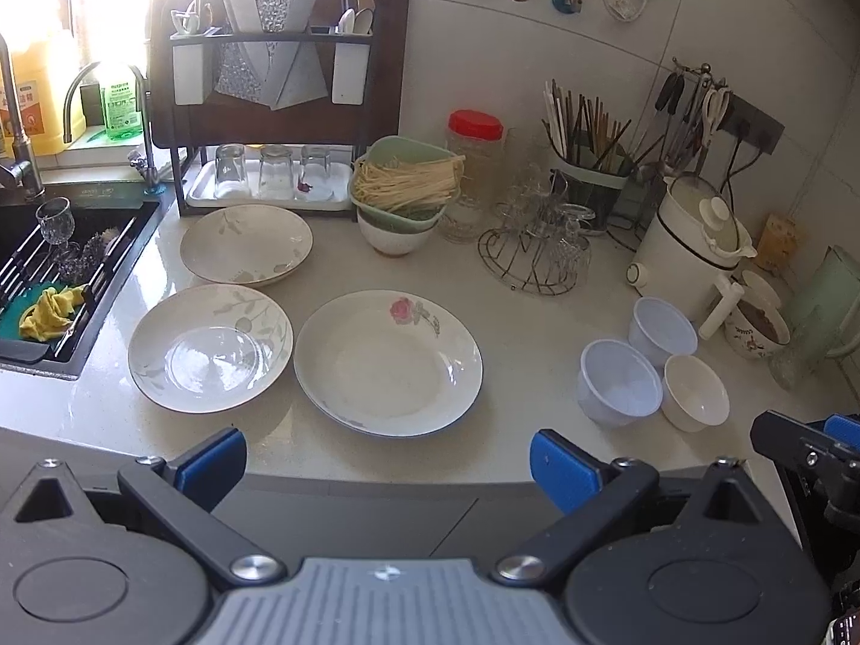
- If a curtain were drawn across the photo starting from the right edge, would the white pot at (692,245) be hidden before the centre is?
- Yes
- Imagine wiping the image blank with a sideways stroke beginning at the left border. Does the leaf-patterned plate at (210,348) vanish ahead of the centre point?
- Yes
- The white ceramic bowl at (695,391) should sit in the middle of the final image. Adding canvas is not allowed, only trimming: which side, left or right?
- Left
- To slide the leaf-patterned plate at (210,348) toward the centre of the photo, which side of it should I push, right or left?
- Left
